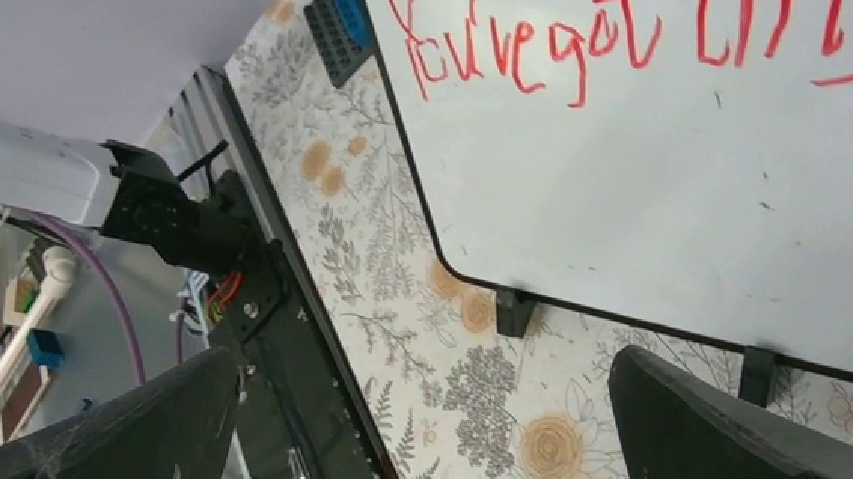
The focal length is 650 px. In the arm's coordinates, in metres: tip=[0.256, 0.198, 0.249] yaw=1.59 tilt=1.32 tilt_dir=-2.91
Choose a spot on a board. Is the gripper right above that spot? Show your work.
Board: pixel (724, 100)
Spot straight below the gripper: (731, 450)
Offset right in the image ≈ 0.050 m
Offset up in the image ≈ 0.119 m
Image right, in the arm's axes = (cos(yaw), sin(yaw)) = (cos(1.59), sin(1.59)) = (-0.019, 1.000)
Image up, in the arm's axes = (-sin(yaw), cos(yaw)) = (-1.000, -0.019)
Move = offset right · image right + offset up · image up = 0.050 · (-0.019, 1.000) + 0.119 · (-1.000, -0.019) = (-0.120, 0.048) m
Target = tip + move = (0.256, 0.198) + (-0.120, 0.048) = (0.136, 0.246) m
Length of the move = √((-0.120)² + 0.048²) = 0.129 m
Lined up (within 0.02 m)? 0.129 ≥ 0.02, so no
